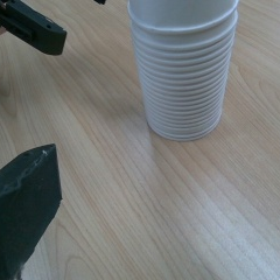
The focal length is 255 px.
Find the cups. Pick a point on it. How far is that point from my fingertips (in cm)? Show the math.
Where the fingertips would meet: pixel (170, 154), depth ≈ 11.2 cm
Cups: pixel (186, 70), depth ≈ 16.5 cm
Ahead = object depth - fingertip depth = 16.5 - 11.2 = 5.3 cm
Right of the fingertips ≈ 1.5 cm
Down from the fingertips ≈ -5.1 cm
Total distance = √(ahead² + right² + down²) = √(5.3² + 1.5² + (-5.1)²) = 7.5 cm
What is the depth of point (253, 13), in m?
0.338
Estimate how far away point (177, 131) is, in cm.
21.9
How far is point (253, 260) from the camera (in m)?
0.169
